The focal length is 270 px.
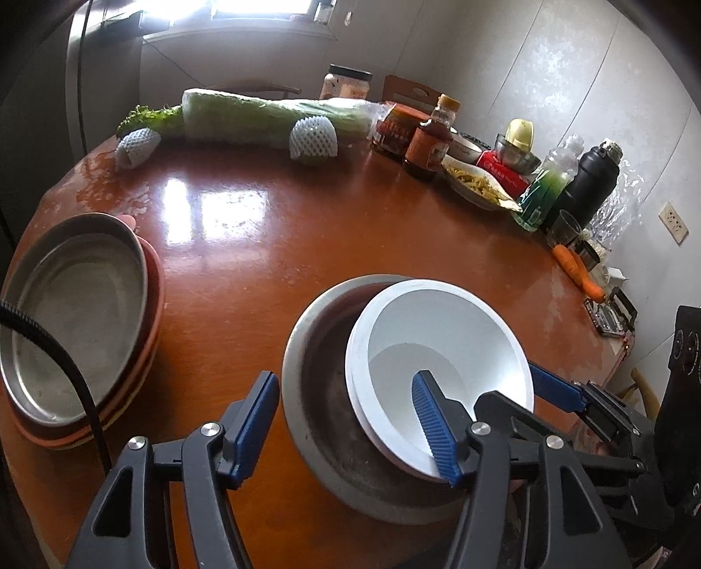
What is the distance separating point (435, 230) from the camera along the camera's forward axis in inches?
12.29

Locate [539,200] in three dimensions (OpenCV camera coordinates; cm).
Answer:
(36.0, -19.8, 38.2)

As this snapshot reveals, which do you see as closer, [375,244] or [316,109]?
[375,244]

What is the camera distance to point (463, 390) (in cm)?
15.4

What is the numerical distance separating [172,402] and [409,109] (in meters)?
0.53

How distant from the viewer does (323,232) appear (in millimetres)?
248

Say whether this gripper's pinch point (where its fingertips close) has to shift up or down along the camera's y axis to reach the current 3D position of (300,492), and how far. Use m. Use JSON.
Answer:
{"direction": "down", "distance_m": 0.069}

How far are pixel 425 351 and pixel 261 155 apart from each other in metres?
0.33

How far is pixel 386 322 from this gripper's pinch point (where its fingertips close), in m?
0.04

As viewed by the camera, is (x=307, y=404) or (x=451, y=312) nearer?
(x=307, y=404)

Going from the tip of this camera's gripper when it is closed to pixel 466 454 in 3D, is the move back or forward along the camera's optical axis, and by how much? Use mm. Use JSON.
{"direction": "back", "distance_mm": 63}

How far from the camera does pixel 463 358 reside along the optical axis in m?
0.16

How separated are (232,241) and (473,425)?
0.22 m

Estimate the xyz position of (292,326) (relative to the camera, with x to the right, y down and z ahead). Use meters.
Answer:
(-0.038, 0.014, 0.182)

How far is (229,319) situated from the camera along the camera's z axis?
17.1 centimetres

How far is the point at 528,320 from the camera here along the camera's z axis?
26.6cm

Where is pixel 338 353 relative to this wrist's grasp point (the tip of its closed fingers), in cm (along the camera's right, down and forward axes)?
(-0.6, -0.5, 3.4)

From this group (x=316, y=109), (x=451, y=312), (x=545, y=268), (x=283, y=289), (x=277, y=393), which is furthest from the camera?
(x=545, y=268)

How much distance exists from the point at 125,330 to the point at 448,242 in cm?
32.7

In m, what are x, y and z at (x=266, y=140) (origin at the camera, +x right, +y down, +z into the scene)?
(-0.116, -0.234, 0.315)

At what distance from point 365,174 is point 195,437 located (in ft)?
1.21

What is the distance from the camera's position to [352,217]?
27.6 centimetres

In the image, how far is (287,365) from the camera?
0.12 metres

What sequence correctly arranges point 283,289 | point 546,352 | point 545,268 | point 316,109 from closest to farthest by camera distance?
point 283,289
point 546,352
point 316,109
point 545,268

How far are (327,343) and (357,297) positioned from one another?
3.3cm

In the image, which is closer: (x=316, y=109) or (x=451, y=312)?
(x=451, y=312)

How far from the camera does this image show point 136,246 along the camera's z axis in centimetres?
11.8
